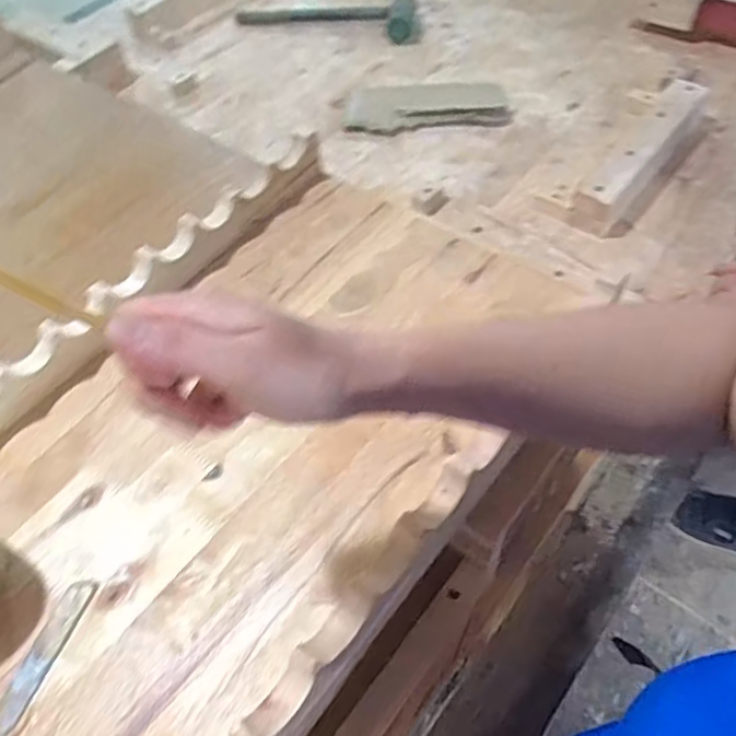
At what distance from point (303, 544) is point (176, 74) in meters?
0.856

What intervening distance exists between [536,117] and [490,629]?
69.5 centimetres

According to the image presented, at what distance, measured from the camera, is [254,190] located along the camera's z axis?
60.5 centimetres

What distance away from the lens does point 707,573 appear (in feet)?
4.449

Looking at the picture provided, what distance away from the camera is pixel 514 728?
58.0 cm

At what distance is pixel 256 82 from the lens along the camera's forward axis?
3.323ft

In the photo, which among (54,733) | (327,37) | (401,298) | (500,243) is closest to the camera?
(54,733)

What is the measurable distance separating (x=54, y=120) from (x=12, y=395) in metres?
0.396

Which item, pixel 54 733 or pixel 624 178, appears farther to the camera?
pixel 624 178

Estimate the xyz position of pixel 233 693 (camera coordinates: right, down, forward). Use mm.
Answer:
(-82, 198, 408)

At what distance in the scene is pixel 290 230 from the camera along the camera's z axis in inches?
24.32

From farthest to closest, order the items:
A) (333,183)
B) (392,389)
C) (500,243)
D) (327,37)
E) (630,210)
1. (327,37)
2. (630,210)
3. (500,243)
4. (333,183)
5. (392,389)

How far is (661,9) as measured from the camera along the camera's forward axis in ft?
3.219

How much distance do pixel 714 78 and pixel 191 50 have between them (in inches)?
32.08

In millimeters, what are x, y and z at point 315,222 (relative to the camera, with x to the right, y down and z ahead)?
(-48, -133, 606)

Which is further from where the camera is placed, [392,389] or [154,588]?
[154,588]

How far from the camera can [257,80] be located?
1.015 metres

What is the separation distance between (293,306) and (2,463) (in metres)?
0.261

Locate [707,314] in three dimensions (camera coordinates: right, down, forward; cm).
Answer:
(16.5, -2.6, 32.5)

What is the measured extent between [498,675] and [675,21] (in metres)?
0.946

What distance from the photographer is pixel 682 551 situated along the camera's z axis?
1366mm

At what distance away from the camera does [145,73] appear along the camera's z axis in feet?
3.633
